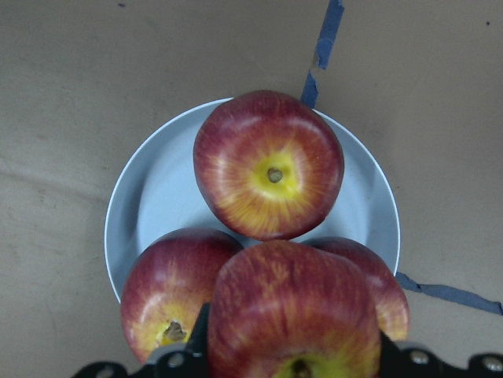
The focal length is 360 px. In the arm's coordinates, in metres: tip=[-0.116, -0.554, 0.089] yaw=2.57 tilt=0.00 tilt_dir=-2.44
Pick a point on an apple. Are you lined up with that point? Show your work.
Apple: at (269, 159)
Where the gripper would land: (271, 263)
Error right in the image ≈ -0.003 m
Error up in the image ≈ 0.072 m
Image right, in the arm's axes = (cos(yaw), sin(yaw)) = (cos(2.57), sin(2.57)) = (-0.841, 0.541)
Image up, in the arm's axes = (-sin(yaw), cos(yaw)) = (-0.541, -0.841)
Move = error right * image right + error up * image up = -0.003 * (-0.841, 0.541) + 0.072 * (-0.541, -0.841) = (-0.036, -0.062) m
New position = tip + move = (-0.116, -0.554) + (-0.036, -0.062) = (-0.152, -0.616) m
Length of the move = sqrt((-0.036)^2 + (-0.062)^2) = 0.072 m
Lined up (within 0.02 m)? 0.072 >= 0.02, so no
